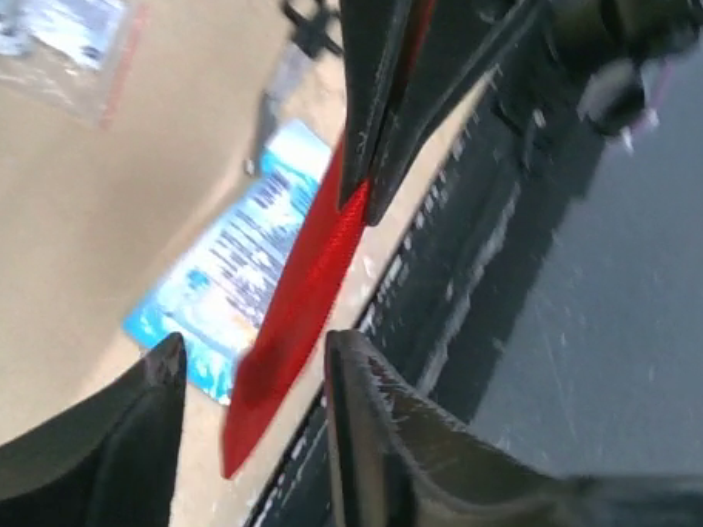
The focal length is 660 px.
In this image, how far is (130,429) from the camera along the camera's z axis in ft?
0.298

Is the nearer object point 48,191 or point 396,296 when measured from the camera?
point 48,191

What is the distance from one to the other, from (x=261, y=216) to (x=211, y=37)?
126 millimetres

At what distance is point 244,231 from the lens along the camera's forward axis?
40.9 cm

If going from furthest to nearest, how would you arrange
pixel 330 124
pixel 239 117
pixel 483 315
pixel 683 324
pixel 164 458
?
pixel 683 324 > pixel 483 315 > pixel 330 124 > pixel 239 117 > pixel 164 458

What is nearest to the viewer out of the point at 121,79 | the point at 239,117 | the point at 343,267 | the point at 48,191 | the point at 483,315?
the point at 343,267

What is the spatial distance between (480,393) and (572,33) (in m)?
0.292

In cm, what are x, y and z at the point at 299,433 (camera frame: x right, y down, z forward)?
(-3.5, 11.1, 43.6)

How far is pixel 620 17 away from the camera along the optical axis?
486 millimetres

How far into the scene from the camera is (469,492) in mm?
42

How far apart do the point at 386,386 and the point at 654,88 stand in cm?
60.3

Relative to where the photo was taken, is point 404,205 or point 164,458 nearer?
point 164,458

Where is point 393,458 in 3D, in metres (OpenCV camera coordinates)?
(0.005, 0.024, 0.082)

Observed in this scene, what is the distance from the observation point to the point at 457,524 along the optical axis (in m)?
0.046

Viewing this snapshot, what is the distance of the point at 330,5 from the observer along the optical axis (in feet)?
1.549

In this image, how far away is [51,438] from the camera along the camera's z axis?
3.41 inches

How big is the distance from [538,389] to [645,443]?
123mm

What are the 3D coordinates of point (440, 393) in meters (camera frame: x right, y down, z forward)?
(0.061, 0.092, 0.481)

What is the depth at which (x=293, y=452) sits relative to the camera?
431 millimetres

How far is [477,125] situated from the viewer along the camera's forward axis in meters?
0.522

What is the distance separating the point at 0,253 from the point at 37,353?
60 mm

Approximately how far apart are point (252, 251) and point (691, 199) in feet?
1.422

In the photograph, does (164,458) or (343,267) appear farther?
(343,267)
